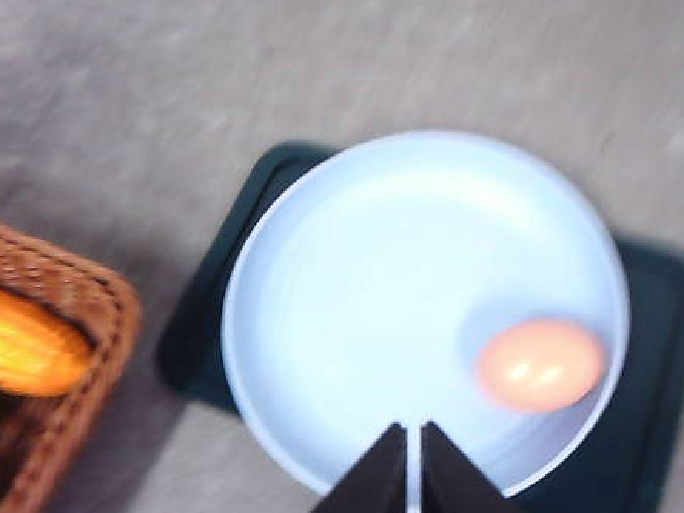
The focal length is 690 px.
1. depth of the spot at pixel [145, 73]
Around 19.0 in
2. What's the z-distance of the spot at pixel [550, 88] from the camera?
Around 16.7 in
3. Estimate the distance from the camera to the spot at pixel [136, 424].
Around 14.9 in
